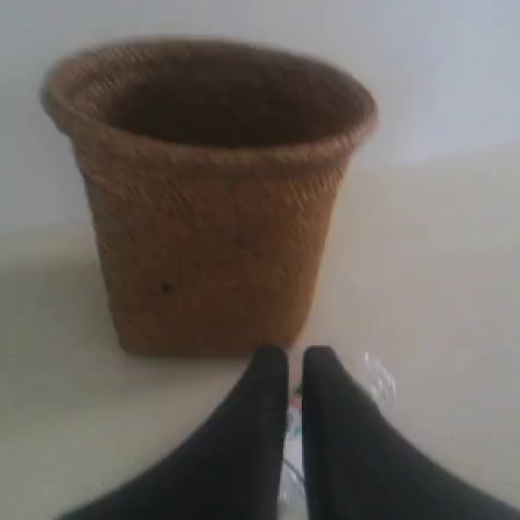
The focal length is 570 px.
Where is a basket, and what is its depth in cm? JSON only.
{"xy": [209, 199], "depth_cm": 37.6}
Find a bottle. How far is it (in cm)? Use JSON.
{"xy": [377, 377], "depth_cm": 51.1}
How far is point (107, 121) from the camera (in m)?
0.474
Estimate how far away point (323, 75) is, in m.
0.487
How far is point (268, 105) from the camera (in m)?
0.526
